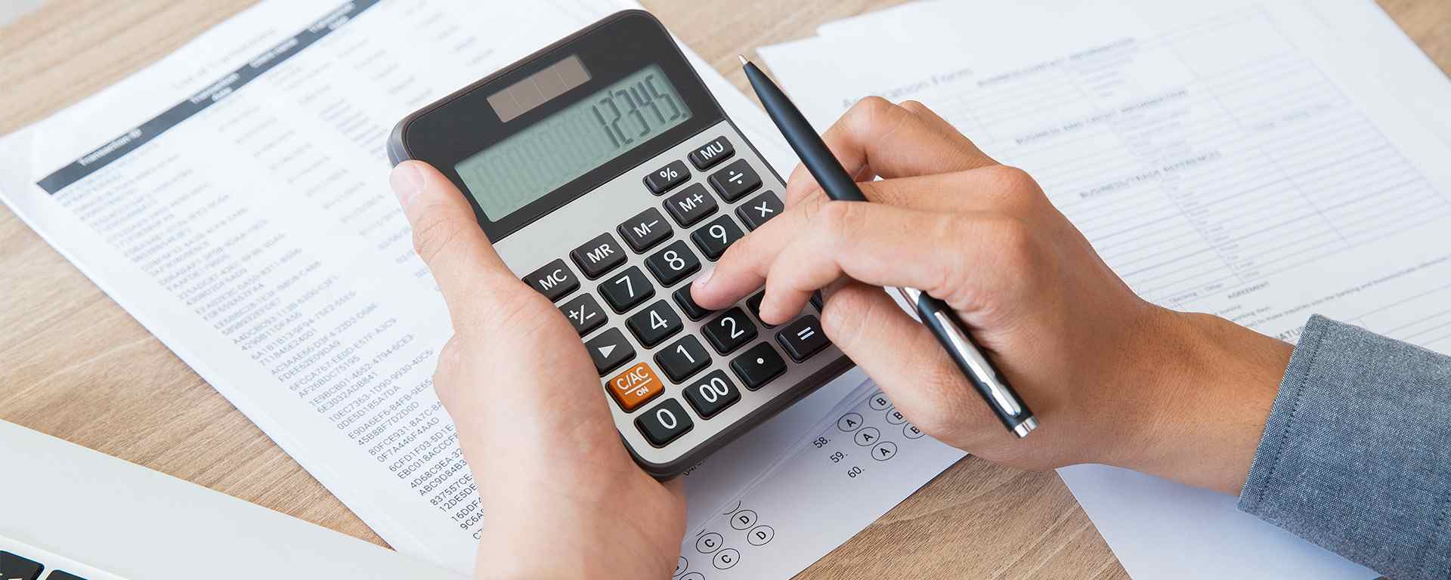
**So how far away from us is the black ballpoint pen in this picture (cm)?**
~41.2cm.

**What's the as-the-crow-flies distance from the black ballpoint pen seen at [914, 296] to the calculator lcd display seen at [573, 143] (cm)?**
~13.3cm.

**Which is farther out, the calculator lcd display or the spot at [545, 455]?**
The calculator lcd display.

